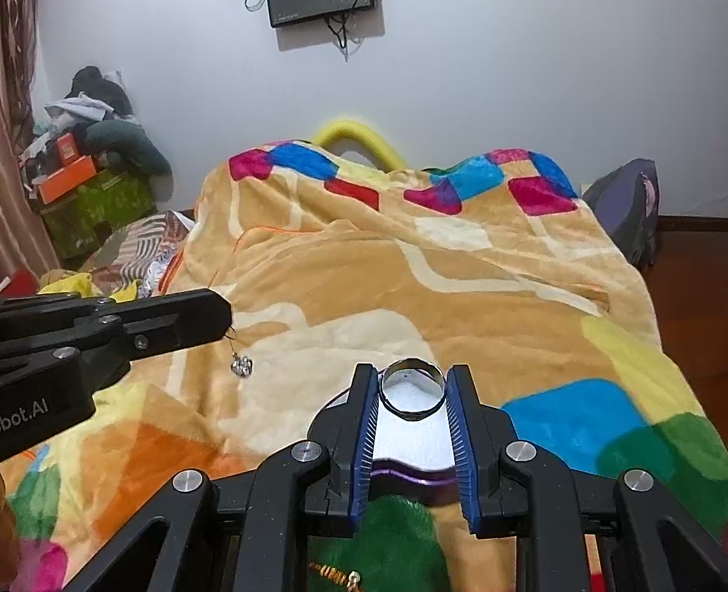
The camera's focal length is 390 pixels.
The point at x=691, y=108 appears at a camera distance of 40.4 in.
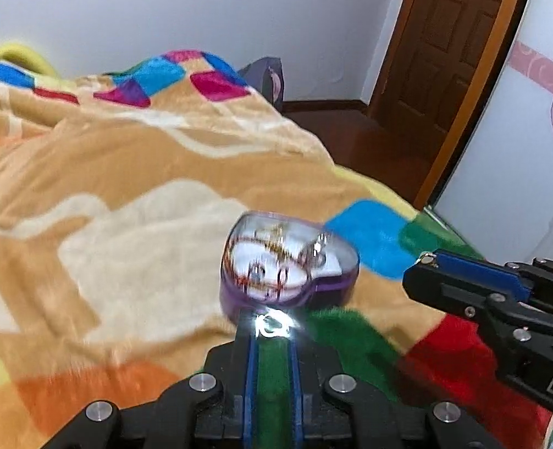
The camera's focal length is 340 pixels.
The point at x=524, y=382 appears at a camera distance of 3.1 in.
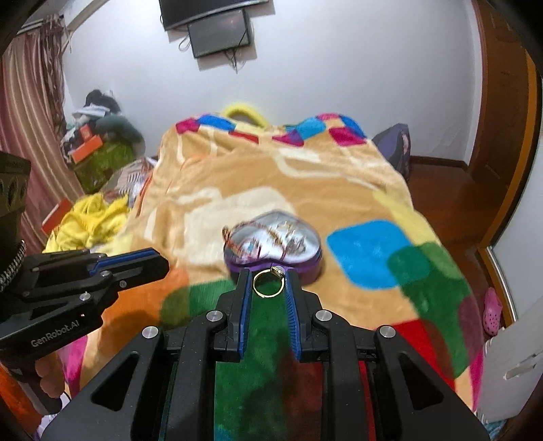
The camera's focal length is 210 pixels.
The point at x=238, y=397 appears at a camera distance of 4.9 in.
